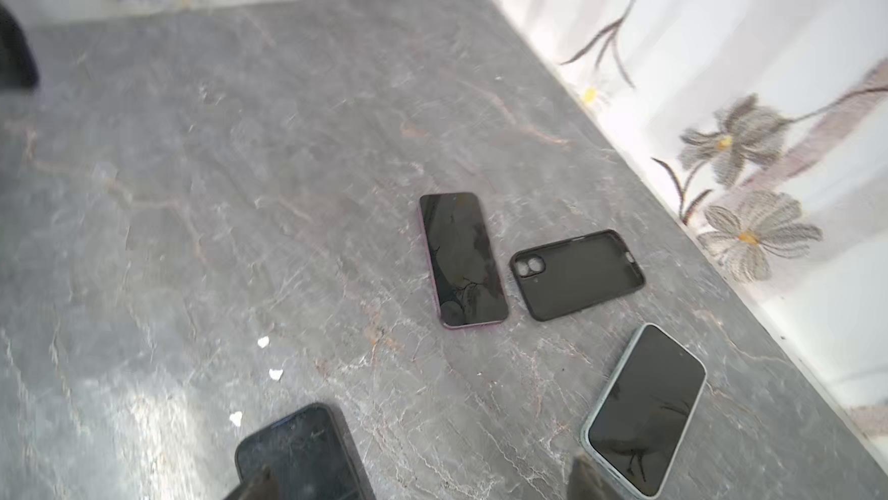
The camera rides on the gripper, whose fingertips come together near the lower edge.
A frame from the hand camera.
| measured depth of the black phone case located at x=546, y=288 | 361 mm. |
| required lateral move for the black phone case located at x=546, y=288 | Right. |
